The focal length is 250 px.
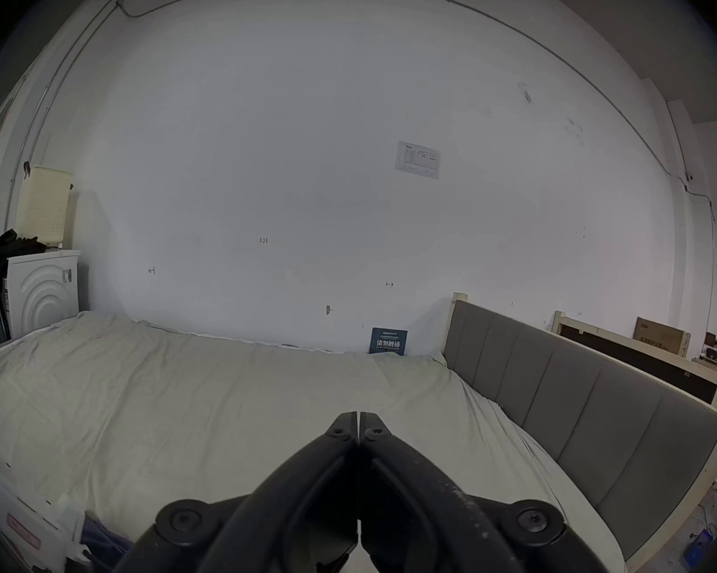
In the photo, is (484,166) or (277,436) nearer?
(277,436)

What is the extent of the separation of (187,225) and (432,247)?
4.028ft

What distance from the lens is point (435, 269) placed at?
3.949 feet

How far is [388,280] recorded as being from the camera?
3.889 feet

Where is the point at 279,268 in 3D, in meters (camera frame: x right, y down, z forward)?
(-0.365, -0.086, 1.126)

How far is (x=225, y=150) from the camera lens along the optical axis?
1035mm

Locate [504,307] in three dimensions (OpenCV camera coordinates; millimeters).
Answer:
(823, 105, 1266)

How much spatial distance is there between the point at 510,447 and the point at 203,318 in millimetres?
1347

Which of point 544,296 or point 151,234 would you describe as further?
point 544,296

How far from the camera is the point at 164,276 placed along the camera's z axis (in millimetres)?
1062

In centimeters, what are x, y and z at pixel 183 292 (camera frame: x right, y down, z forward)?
(-89.0, 1.2, 108.1)

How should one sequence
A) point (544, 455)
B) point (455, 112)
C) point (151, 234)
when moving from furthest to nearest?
point (455, 112) → point (151, 234) → point (544, 455)

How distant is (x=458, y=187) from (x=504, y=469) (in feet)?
3.998

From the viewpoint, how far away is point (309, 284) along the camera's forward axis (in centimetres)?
114.9

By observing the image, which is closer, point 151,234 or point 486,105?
point 151,234

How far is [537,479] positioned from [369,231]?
43.55 inches

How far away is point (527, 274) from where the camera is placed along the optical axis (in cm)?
126.3

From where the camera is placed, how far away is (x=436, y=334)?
123.8 centimetres

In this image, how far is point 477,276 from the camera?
1229mm

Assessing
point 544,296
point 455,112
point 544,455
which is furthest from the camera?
point 544,296

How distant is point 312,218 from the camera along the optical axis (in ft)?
3.678

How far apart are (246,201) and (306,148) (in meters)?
0.379

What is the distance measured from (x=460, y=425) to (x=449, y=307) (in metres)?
0.725
